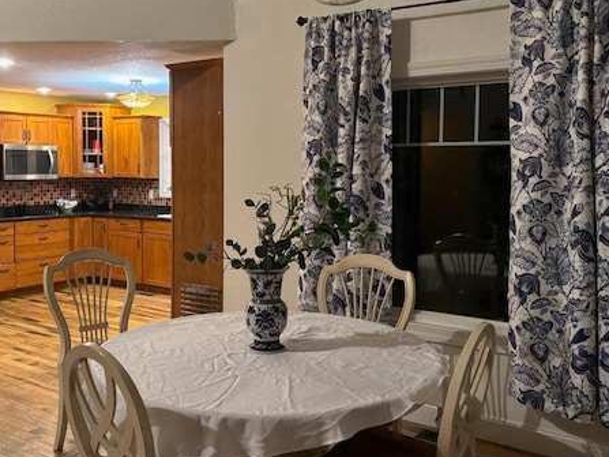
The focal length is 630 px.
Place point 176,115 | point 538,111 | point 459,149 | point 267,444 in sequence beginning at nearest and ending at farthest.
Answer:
point 267,444, point 538,111, point 459,149, point 176,115

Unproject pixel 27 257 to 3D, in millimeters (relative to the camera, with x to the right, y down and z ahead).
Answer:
(-3034, 316, 6741)

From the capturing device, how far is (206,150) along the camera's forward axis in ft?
14.2

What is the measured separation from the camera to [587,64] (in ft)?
9.03

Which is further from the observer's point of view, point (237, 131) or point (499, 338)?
point (237, 131)

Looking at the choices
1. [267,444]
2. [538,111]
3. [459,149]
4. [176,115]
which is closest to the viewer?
[267,444]

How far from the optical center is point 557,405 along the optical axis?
2.96 m

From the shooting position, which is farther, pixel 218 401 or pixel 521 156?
pixel 521 156

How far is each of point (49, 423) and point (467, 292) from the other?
239 centimetres

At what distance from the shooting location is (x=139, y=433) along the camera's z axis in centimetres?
159

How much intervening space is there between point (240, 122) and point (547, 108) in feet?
6.12

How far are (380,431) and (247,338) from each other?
57 cm

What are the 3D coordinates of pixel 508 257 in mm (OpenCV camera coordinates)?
(1060, 145, 3373)

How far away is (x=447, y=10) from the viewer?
3208 millimetres

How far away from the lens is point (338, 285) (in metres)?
3.44

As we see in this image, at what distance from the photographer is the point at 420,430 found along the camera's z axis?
3.44m

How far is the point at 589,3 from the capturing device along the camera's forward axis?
2750 millimetres

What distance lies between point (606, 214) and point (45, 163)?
6084 millimetres

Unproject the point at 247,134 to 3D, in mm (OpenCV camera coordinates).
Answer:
(-364, -596, 3942)

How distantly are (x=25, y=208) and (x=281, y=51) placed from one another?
189 inches

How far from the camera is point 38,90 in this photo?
681 centimetres

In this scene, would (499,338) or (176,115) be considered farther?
(176,115)

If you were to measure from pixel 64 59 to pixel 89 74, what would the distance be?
0.85 meters
